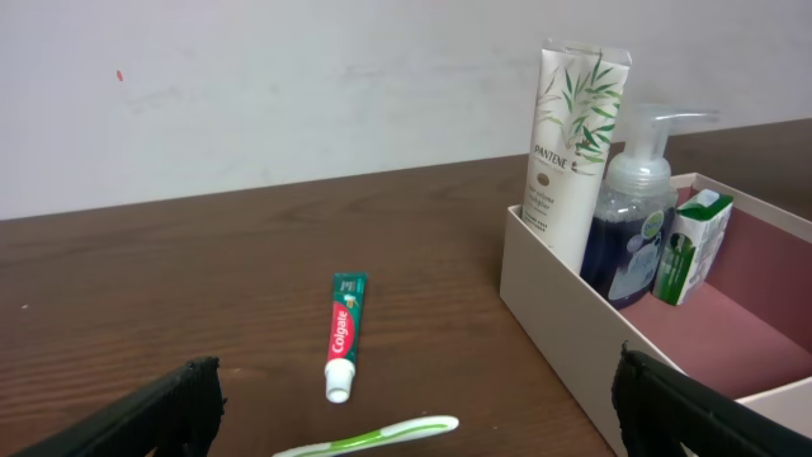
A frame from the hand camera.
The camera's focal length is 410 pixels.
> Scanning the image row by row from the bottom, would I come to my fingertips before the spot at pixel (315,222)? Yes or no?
Yes.
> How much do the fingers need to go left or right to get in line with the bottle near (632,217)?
16.2 cm to the right.
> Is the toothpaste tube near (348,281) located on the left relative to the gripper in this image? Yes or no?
Yes.
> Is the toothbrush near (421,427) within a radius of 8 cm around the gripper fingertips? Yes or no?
No.
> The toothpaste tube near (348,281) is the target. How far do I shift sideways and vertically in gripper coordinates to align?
5.8 cm to the left; 14.1 cm down.
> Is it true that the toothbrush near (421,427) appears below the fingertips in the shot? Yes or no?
Yes.
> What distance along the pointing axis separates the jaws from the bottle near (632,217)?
Approximately 20.2 cm.
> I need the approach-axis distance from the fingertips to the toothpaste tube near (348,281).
Approximately 25.5 cm.
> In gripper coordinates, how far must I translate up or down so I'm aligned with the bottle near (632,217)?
5.1 cm down.
